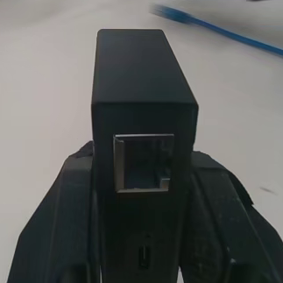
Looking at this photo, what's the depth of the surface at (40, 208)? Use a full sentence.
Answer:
Relative to the camera, the surface at (40, 208) sits at a depth of 68 mm.
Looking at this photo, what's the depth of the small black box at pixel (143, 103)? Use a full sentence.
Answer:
Relative to the camera, the small black box at pixel (143, 103) sits at a depth of 66 mm.
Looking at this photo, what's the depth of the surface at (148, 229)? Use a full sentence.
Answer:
Relative to the camera, the surface at (148, 229) sits at a depth of 77 mm.
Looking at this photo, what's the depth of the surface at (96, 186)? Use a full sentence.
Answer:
Relative to the camera, the surface at (96, 186) sits at a depth of 72 mm.
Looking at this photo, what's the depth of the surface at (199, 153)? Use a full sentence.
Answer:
Relative to the camera, the surface at (199, 153) sits at a depth of 88 mm.
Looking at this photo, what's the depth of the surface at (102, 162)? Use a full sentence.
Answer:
Relative to the camera, the surface at (102, 162) sits at a depth of 69 mm.
